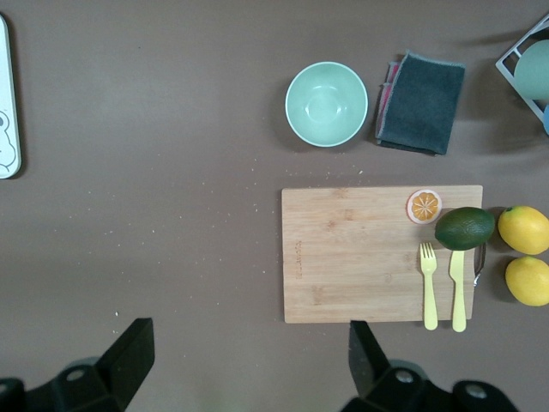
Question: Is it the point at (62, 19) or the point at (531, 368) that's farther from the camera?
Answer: Of the pair the point at (62, 19) and the point at (531, 368), the one farther out is the point at (531, 368).

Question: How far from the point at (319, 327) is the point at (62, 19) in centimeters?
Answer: The point at (62, 19) and the point at (319, 327) are 66.7 centimeters apart.

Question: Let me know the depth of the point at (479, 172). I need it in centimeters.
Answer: Looking through the camera, the point at (479, 172) is about 54.6 centimeters away.

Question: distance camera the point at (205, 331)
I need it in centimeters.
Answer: The point at (205, 331) appears at a camera distance of 60.7 centimeters.

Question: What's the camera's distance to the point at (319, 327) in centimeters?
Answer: The image puts the point at (319, 327) at a depth of 60.0 centimeters.

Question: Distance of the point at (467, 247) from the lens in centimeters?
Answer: Relative to the camera, the point at (467, 247) sits at a depth of 50.2 centimeters.

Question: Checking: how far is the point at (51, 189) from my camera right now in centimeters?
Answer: The distance from the camera to the point at (51, 189) is 56.7 centimeters.

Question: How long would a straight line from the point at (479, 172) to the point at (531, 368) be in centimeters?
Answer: The point at (479, 172) and the point at (531, 368) sit about 38.1 centimeters from each other.

